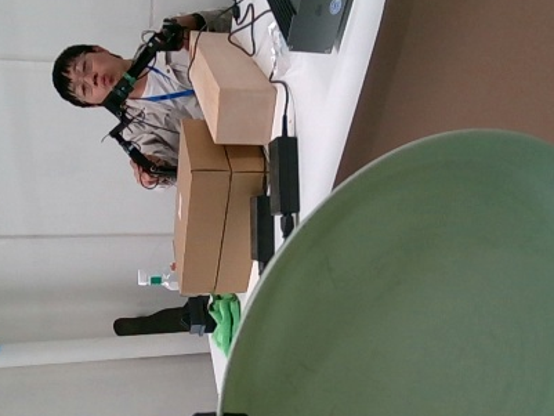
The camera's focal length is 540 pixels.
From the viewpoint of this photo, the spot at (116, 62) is 1835 millimetres away.
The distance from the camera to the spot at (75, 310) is 2776 millimetres.
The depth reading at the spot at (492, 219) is 187 millimetres.
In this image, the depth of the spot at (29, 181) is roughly 2294 millimetres.
